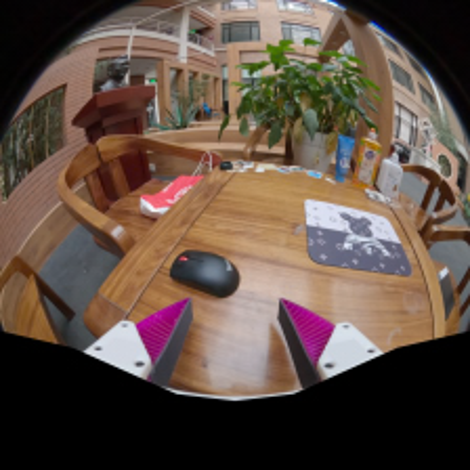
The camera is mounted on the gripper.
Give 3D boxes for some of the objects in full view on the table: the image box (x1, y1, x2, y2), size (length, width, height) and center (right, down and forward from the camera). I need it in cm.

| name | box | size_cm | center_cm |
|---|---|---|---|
| black computer mouse | [170, 250, 239, 298] | [9.3, 4.9, 2.7] | [-4.1, 5.3, 24.4] |

